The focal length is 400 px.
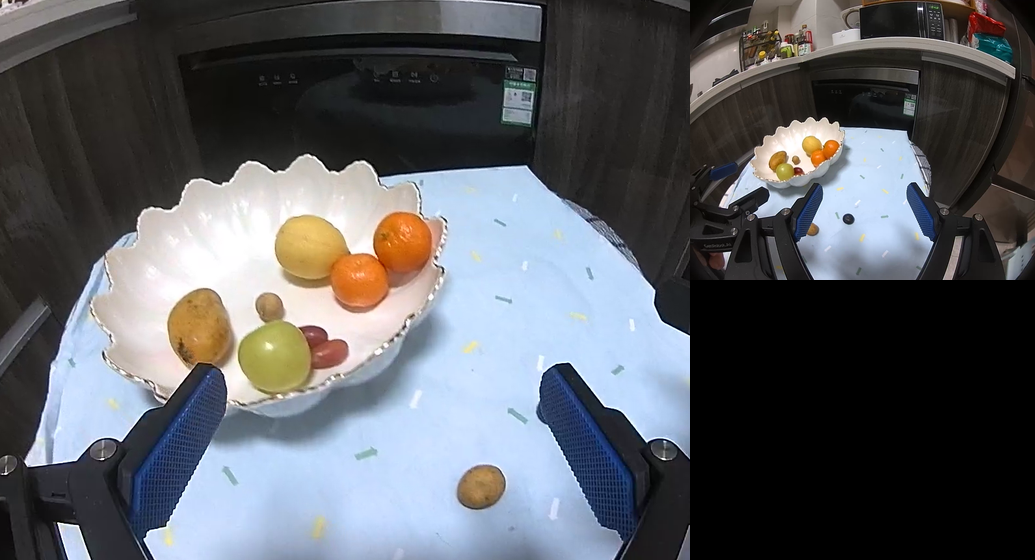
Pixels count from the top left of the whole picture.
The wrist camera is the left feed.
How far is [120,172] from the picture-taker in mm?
575

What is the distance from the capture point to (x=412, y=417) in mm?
249

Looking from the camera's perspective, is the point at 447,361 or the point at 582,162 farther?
the point at 582,162

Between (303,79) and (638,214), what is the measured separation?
560 millimetres

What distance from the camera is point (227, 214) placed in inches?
15.23

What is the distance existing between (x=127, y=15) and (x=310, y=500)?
71.0 cm

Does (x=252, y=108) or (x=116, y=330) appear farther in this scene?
(x=252, y=108)

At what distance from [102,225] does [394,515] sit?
596 mm

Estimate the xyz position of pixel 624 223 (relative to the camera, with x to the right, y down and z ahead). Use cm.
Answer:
(44.0, -8.3, 51.4)

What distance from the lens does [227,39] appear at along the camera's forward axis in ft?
1.728

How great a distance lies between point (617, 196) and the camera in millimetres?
492

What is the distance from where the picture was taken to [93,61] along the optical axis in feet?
1.492

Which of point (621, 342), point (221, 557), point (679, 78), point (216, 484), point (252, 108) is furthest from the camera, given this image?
point (252, 108)

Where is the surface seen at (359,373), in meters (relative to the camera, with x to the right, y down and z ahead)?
(0.008, 0.052, 0.218)

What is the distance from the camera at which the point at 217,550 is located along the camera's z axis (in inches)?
7.40

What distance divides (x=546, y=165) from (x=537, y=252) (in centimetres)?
23.5

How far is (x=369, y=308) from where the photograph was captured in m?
0.315

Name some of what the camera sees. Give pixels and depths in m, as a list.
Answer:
- yellow lemon (310, 244): 0.314 m
- white scalloped bowl (180, 255): 0.356 m
- mango (199, 326): 0.272 m
- small brown fruit (481, 487): 0.187 m
- pale blue cloth (486, 306): 0.312 m
- green apple (275, 355): 0.242 m
